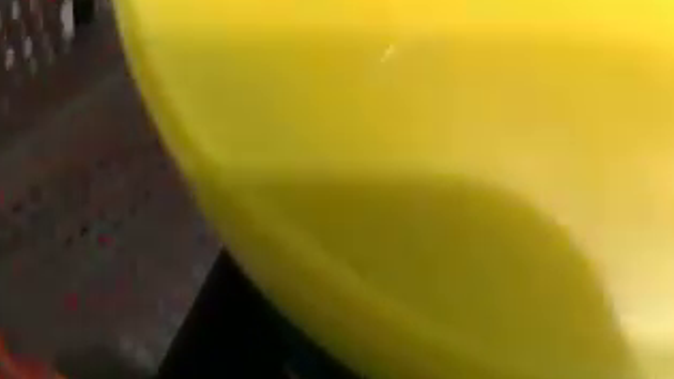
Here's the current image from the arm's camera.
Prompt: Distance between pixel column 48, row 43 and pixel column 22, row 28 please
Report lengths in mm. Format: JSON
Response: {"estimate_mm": 18}

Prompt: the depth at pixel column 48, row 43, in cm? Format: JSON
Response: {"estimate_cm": 39.6}

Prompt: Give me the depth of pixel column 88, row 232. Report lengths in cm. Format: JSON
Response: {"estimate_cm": 37.8}

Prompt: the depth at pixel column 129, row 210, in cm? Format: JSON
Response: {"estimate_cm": 38.9}

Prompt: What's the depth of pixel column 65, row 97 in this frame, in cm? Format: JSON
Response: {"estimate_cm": 41.6}

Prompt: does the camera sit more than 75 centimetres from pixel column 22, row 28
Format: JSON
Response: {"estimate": false}

